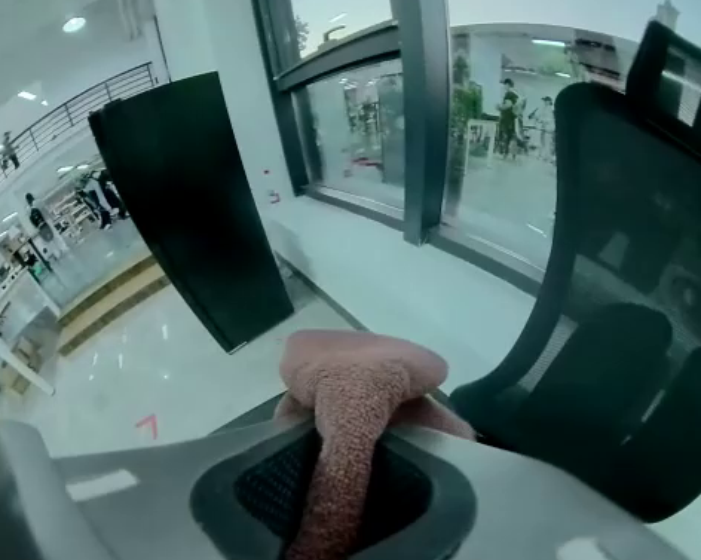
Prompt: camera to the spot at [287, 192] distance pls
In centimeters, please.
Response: Its depth is about 136.1 centimeters.

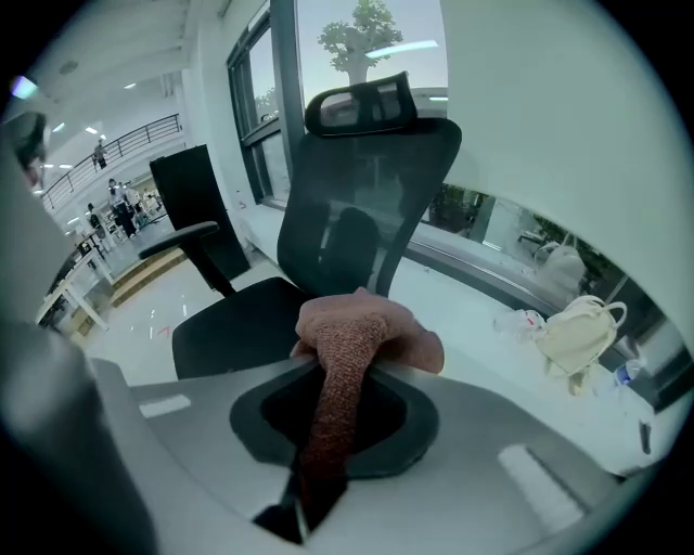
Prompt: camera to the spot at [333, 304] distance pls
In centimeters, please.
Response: Its depth is about 11.7 centimeters.

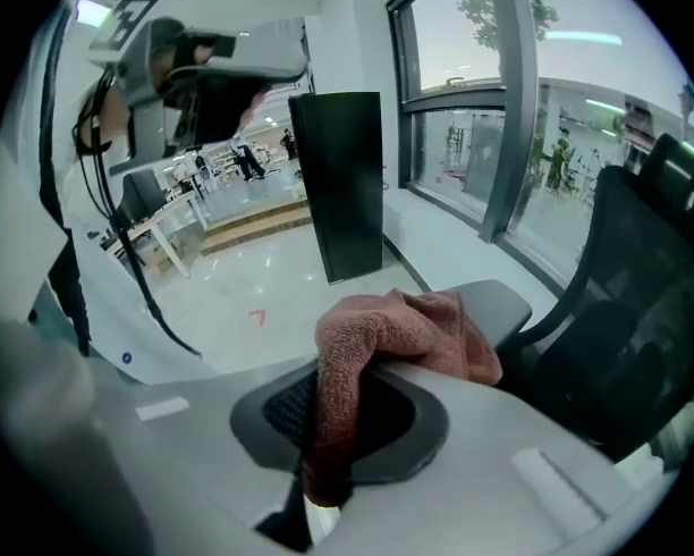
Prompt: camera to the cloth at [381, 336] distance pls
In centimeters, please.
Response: Its depth is about 8.9 centimeters.

